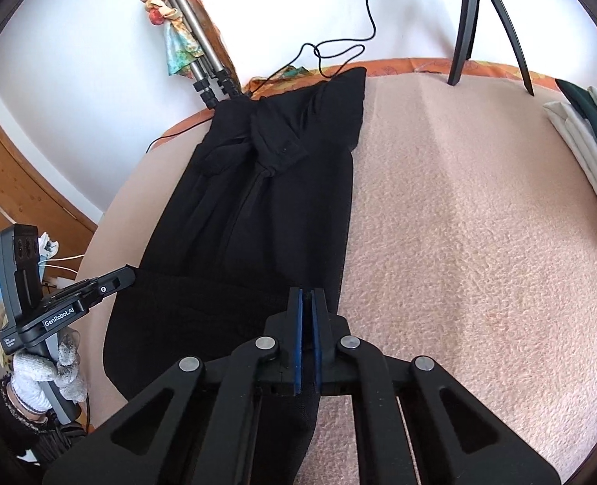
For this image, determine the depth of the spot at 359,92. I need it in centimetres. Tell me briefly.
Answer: Depth: 22.7cm.
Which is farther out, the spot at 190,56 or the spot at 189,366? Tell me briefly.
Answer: The spot at 190,56 is further.
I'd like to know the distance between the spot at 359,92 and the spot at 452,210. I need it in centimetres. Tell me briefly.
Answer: Best guess: 17.5cm.
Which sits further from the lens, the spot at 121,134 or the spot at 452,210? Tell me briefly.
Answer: My answer is the spot at 121,134.
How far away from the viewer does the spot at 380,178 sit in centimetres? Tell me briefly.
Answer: It's about 17.1cm away.
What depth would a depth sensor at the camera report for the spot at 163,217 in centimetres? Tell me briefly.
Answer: About 24.4cm.
